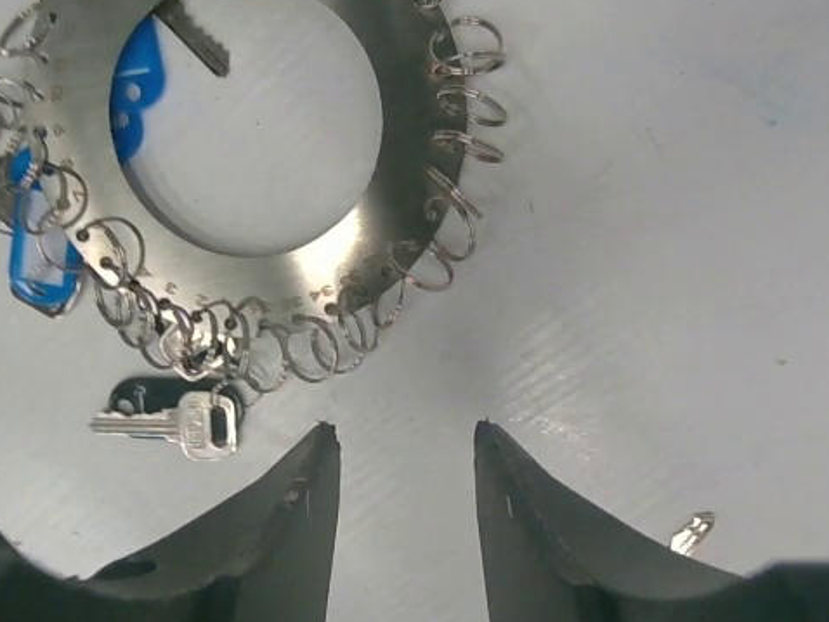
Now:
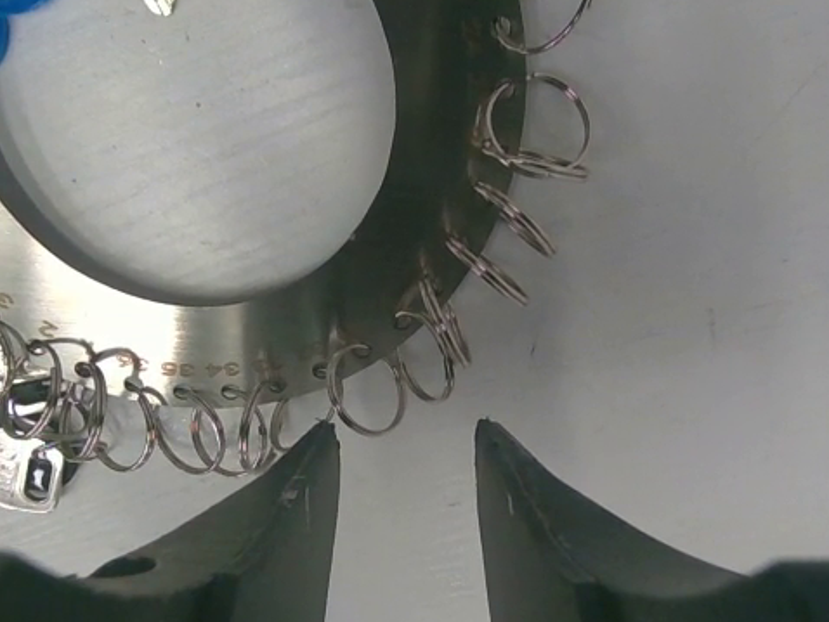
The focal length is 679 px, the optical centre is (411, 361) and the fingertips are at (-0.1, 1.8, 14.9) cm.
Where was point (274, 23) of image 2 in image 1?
[288, 57]
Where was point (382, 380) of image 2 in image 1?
[430, 262]
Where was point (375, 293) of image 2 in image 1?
[404, 200]
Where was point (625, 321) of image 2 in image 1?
[586, 160]
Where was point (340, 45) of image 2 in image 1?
[330, 54]
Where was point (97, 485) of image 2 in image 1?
[261, 418]
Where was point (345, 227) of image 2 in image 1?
[369, 163]
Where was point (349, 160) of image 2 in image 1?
[356, 118]
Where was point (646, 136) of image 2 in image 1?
[540, 28]
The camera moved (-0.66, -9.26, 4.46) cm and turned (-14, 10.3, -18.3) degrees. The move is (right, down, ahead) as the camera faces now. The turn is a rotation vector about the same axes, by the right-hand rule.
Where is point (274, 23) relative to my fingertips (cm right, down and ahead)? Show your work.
Match in image 1: (288, 57)
Lens distortion: small
With the camera's turn undone = (288, 57) rotated by (14, -10.3, 18.3) degrees = (282, -240)
Disparity in y = -240 - 23 = -263 px
Pixels from centre = -240 - 361 = -601 px
Depth = (focal length * move down - pixels from centre * move ahead) / disparity = (679 * (-9.26) - (-601) * 4.46) / (-263) = (-6287.54 - (-2680.46)) / (-263) = -3607.08 / (-263) = 13.7 cm
Right of the camera = (x - centre x) * depth / focal length = (274 - 411) * 13.7 / 679 = -2.8 cm
Down from the camera = (y - centre y) * depth / focal length = (23 - 361) * 13.7 / 679 = -6.8 cm
Offset = (right, down, depth) - fingertips = (-2.8, -6.8, 13.7) - (-0.1, 1.8, 14.9) = (-2.7, -8.6, -1.2) cm
Between the fingers? no
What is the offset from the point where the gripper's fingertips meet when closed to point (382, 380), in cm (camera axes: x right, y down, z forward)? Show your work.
Match in image 1: (430, 262)
Lens distortion: small
With the camera's turn undone = (430, 262) rotated by (14, -10.3, 18.3) degrees = (366, 76)
Disparity in y = 76 - 380 = -304 px
Pixels from centre = 76 - 361 = -285 px
Depth = (focal length * move down - pixels from centre * move ahead) / disparity = (679 * (-9.26) - (-285) * 4.46) / (-304) = (-6287.54 - (-1271.1)) / (-304) = -5016.44 / (-304) = 16.5 cm
Right of the camera = (x - centre x) * depth / focal length = (382 - 411) * 16.5 / 679 = -0.7 cm
Down from the camera = (y - centre y) * depth / focal length = (380 - 361) * 16.5 / 679 = 0.5 cm
Offset = (right, down, depth) - fingertips = (-0.7, 0.5, 16.5) - (-0.1, 1.8, 14.9) = (-0.6, -1.3, 1.6) cm
Between the fingers? no
